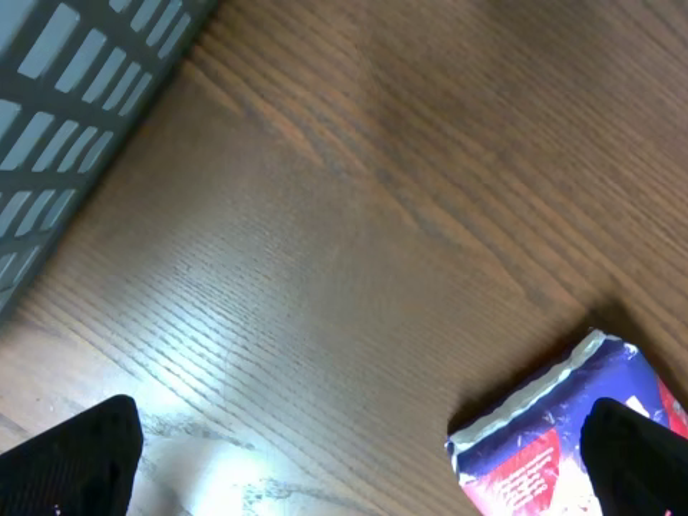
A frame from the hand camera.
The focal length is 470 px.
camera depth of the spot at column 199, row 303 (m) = 0.303
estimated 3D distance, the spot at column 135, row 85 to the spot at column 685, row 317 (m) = 0.381
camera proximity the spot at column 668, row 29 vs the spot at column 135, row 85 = spot at column 135, row 85
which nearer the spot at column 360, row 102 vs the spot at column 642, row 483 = spot at column 642, row 483
